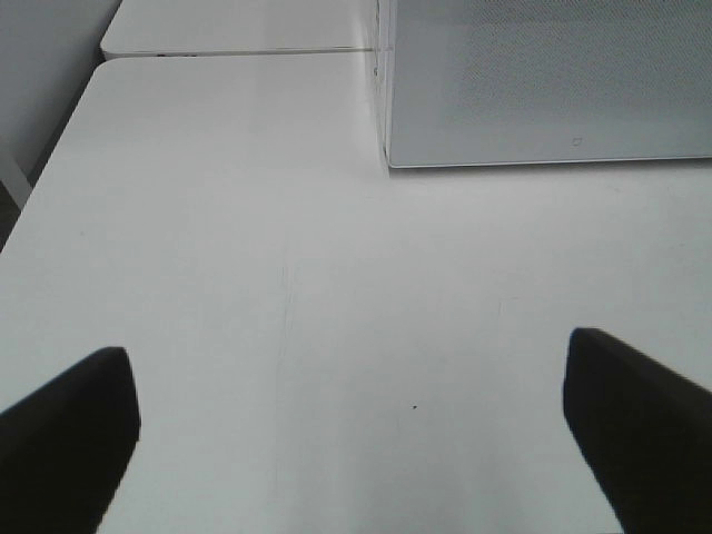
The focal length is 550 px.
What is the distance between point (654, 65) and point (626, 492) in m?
0.451

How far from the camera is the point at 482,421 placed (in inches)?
14.79

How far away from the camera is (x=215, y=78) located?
26.21 inches

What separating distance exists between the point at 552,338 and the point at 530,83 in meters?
0.213

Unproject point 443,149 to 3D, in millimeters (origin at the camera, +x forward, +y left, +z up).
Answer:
(515, -84, 87)

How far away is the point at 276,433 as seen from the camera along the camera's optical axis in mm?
373

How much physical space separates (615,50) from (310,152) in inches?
11.43

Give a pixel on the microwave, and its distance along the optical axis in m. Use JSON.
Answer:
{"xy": [556, 89], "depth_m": 0.472}

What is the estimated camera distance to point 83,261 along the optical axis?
1.567ft

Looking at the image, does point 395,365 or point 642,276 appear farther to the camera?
point 642,276

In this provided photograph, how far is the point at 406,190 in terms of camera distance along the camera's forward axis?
528 mm

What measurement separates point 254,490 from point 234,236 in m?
0.222

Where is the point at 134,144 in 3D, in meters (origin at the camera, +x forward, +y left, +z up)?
(0.585, 0.233, 0.105)

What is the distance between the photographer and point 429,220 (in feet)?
1.644

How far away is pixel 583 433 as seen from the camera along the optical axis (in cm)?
11.5

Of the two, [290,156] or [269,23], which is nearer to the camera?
[290,156]

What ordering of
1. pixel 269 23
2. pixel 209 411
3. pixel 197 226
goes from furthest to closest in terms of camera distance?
pixel 269 23, pixel 197 226, pixel 209 411

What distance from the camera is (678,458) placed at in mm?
85
